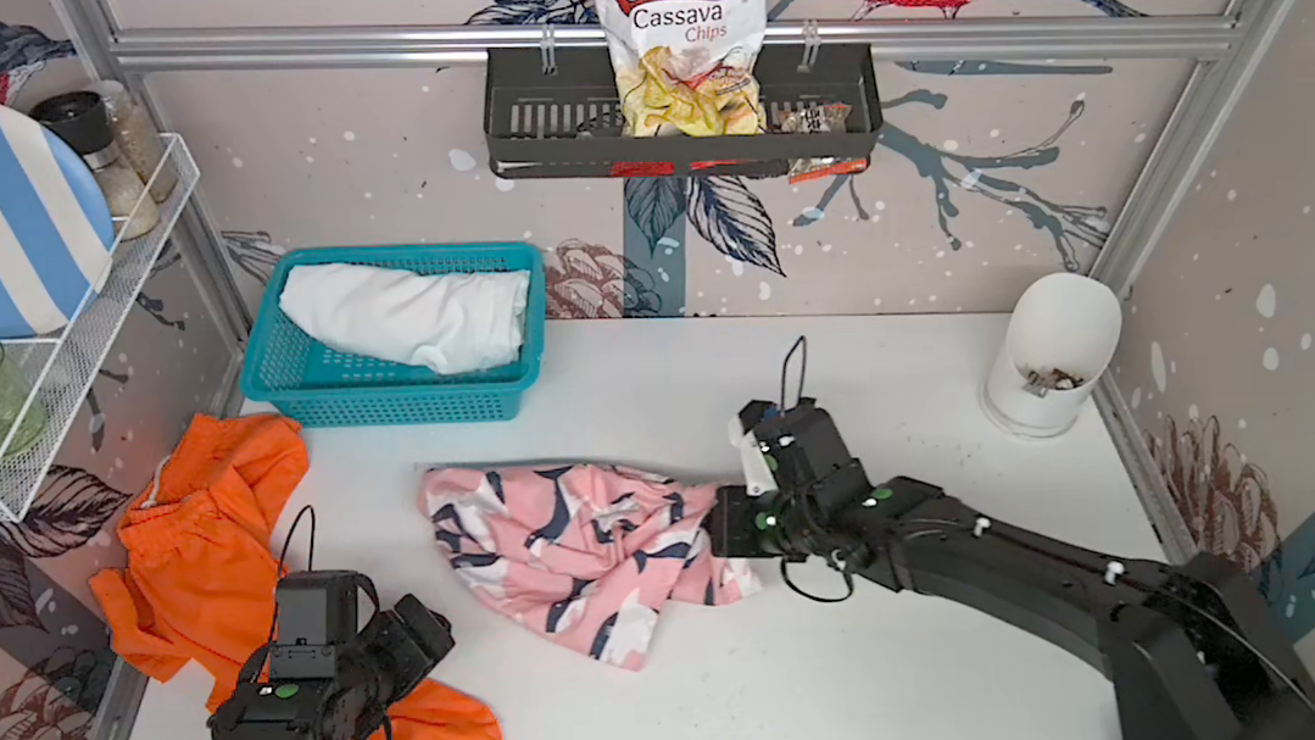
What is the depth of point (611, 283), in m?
1.25
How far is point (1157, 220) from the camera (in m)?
1.11
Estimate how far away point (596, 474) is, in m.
0.96
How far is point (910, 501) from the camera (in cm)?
66.5
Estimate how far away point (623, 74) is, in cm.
89.8
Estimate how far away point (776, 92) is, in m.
0.96
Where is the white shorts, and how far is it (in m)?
(458, 322), 1.151 m
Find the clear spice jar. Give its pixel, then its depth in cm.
(137, 176), 86.6 cm
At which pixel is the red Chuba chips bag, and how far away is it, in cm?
(687, 55), 86.2 cm
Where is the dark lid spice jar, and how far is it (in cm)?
(82, 115), 80.6 cm
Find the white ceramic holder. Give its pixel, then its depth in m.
(1063, 335), 1.051 m
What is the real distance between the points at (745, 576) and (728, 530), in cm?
10.6
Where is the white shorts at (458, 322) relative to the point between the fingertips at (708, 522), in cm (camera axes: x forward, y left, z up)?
23.5, 30.1, 22.6
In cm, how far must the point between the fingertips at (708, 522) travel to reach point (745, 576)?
6.6
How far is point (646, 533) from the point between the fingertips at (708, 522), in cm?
6.6
